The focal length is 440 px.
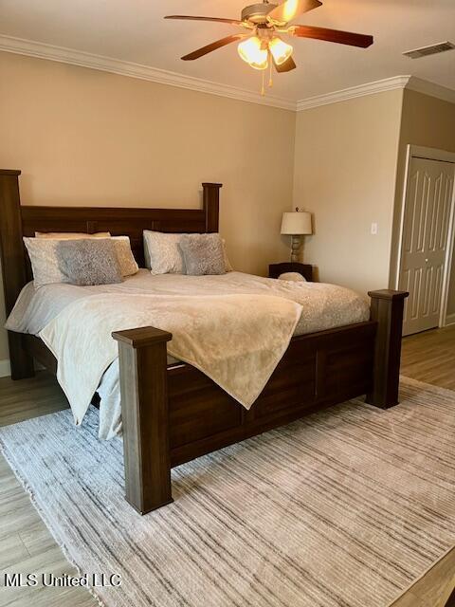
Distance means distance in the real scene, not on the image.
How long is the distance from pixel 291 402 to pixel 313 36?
2.10 meters

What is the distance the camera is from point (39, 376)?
3.76 metres

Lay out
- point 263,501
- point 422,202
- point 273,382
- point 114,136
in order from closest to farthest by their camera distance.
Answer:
1. point 263,501
2. point 273,382
3. point 114,136
4. point 422,202

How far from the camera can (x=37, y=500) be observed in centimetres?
212

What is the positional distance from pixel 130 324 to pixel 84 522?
0.91 meters

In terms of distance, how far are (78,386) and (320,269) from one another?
3.67m

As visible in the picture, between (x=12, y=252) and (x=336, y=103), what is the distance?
12.2 ft

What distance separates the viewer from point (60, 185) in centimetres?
380

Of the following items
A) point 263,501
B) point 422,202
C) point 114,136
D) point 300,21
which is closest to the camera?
point 263,501

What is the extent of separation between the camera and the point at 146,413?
76.2 inches

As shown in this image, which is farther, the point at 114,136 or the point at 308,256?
the point at 308,256

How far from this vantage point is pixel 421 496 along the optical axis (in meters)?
2.16

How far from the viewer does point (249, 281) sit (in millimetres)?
3564

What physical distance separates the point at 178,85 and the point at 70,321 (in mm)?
2888

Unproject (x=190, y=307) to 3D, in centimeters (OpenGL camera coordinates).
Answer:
(-20, -2, -239)

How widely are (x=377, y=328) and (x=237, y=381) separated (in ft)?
4.08

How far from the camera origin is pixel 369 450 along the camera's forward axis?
259cm

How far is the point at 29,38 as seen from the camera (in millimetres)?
3363

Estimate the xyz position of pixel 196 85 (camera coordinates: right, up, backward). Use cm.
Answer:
(-31, 219, -443)

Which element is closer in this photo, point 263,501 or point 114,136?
point 263,501

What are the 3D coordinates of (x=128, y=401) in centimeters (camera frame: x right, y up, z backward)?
(-44, -44, -196)

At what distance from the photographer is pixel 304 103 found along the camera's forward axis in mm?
5184
